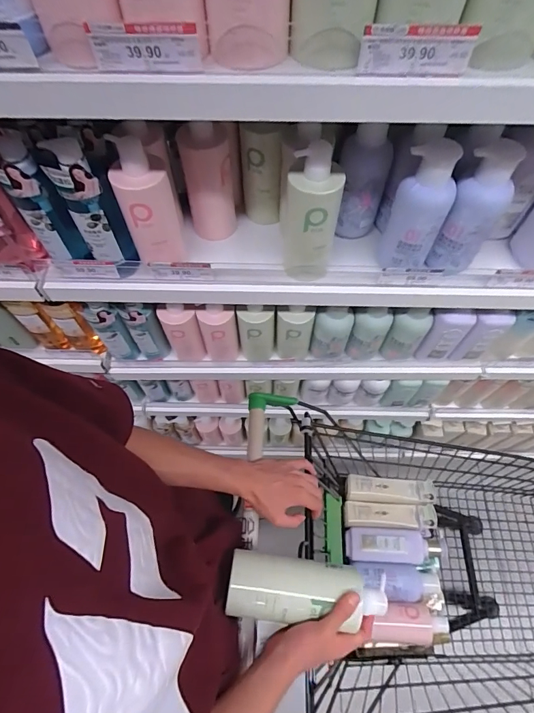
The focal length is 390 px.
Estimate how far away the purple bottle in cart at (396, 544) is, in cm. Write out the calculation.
Endpoints: (345, 543), (446, 549)
Actual size ≈ 25.1 cm
Apparent size = √((446 − 345)² + (549 − 543)²) = 101 px
Distance = focal length × actual size ÷ apparent size = 390 × 25.1 ÷ 101 = 96.9 cm
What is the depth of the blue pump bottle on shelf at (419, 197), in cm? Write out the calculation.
Endpoints: (444, 138), (400, 270)
Actual size ≈ 20.7 cm
Apparent size = √((444 − 400)² + (270 − 138)²) = 139 px
Distance = focal length × actual size ÷ apparent size = 390 × 20.7 ÷ 139 = 58.1 cm
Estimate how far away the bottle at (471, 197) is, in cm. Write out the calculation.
Endpoints: (511, 139), (445, 272)
Actual size ≈ 21.9 cm
Apparent size = √((511 − 445)² + (272 − 139)²) = 148 px
Distance = focal length × actual size ÷ apparent size = 390 × 21.9 ÷ 148 = 57.7 cm
